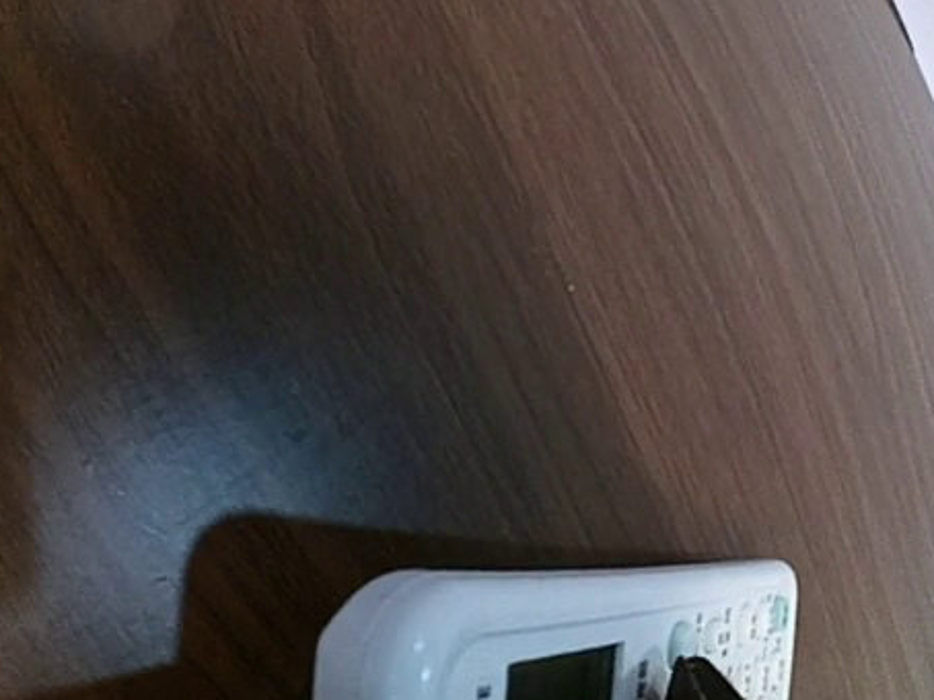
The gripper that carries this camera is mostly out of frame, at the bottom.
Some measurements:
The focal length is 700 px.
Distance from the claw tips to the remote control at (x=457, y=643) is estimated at 3.3 cm.
